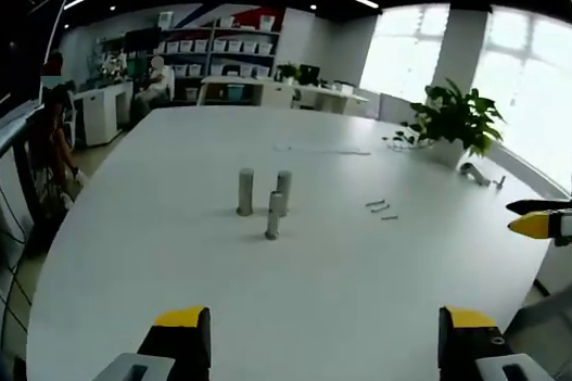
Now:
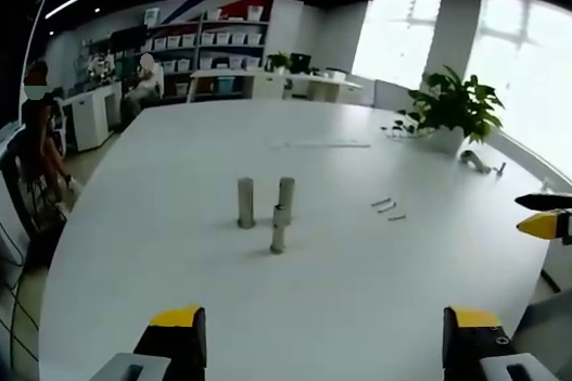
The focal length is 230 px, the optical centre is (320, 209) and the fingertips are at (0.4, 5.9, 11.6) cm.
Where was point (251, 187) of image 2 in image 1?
[251, 177]
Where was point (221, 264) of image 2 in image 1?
[219, 247]
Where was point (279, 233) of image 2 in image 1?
[275, 220]
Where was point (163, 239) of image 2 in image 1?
[166, 225]
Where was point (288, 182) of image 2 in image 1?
[285, 175]
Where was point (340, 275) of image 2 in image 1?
[332, 264]
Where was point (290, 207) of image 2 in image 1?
[287, 199]
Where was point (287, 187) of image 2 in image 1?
[284, 179]
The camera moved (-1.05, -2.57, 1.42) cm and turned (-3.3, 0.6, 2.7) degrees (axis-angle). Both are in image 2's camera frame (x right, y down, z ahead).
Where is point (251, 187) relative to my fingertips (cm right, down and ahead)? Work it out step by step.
Same point in image 1: (251, 177)
Lens distortion: small
With the camera's turn undone = (251, 177) rotated by (3.3, -0.6, -2.7) degrees = (246, 167)
Disparity in y = 167 − 187 = -20 px
Pixels from centre = 167 − 209 = -42 px
Depth = (focal length × move down − pixels from centre × move ahead) ÷ disparity = (230 × (-2.57) − (-42) × 1.42) ÷ (-20) = (-591.1 − (-59.64)) ÷ (-20) = -531.46 ÷ (-20) = 26.6 cm
Right of the camera ≈ -8.3 cm
Down from the camera ≈ -2.7 cm
From the fingertips = (right, down, depth) − fingertips = (-8.3, -2.7, 26.6) − (0.4, 5.9, 11.6) = (-8.7, -8.6, 15.0) cm
Between the fingers? no
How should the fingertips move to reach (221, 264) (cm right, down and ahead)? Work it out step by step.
Same point in image 1: (219, 247)
Lens distortion: small
With the camera's turn undone = (219, 247) rotated by (3.3, -0.6, -2.7) degrees = (219, 238)
Disparity in y = 238 − 264 = -26 px
Pixels from centre = 238 − 209 = 29 px
Depth = (focal length × move down − pixels from centre × move ahead) ÷ disparity = (230 × (-2.57) − 29 × 1.42) ÷ (-26) = (-591.1 − 41.18) ÷ (-26) = -632.28 ÷ (-26) = 24.3 cm
Right of the camera ≈ -11.3 cm
Down from the camera ≈ 6.3 cm
From the fingertips = (right, down, depth) − fingertips = (-11.3, 6.3, 24.3) − (0.4, 5.9, 11.6) = (-11.7, 0.4, 12.7) cm
Between the fingers? no
